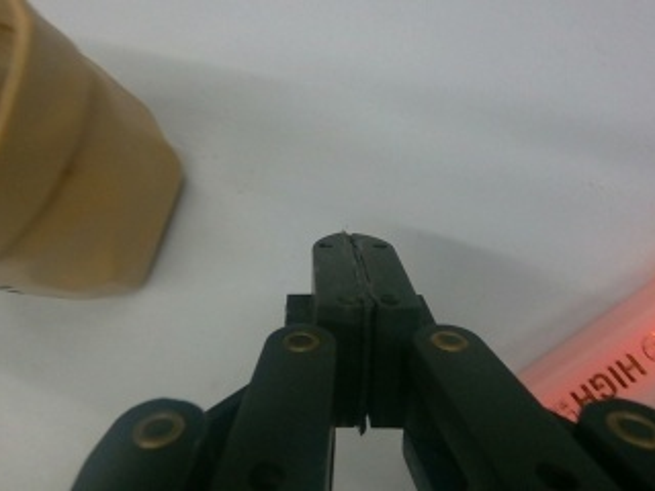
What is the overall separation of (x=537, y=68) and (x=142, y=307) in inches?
6.10

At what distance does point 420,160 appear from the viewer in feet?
0.485

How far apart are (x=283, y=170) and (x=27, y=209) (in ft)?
0.268

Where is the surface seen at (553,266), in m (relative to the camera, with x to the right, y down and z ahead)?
(0.067, 0.006, 0.135)

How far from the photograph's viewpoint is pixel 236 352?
141 millimetres

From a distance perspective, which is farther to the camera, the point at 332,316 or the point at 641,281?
the point at 641,281

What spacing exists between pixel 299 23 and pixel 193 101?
5.0cm

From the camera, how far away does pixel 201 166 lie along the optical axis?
158 millimetres

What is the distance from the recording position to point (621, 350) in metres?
0.126

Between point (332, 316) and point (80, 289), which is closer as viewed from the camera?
point (332, 316)

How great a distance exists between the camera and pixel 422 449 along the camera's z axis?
0.071 meters

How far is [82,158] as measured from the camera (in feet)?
0.323

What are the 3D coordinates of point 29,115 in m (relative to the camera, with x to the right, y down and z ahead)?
(-0.057, -0.025, 0.082)

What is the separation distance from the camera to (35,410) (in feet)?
0.474

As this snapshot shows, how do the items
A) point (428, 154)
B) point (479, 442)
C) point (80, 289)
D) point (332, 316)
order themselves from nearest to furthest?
point (479, 442)
point (332, 316)
point (80, 289)
point (428, 154)

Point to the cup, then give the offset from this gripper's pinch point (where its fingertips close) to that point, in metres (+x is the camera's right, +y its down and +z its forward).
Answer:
(9,172), offset (-0.064, -0.020, -0.032)

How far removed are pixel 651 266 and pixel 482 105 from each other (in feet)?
0.230

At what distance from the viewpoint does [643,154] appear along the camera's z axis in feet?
0.456

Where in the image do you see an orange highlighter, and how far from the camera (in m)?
[637, 348], 0.125 m
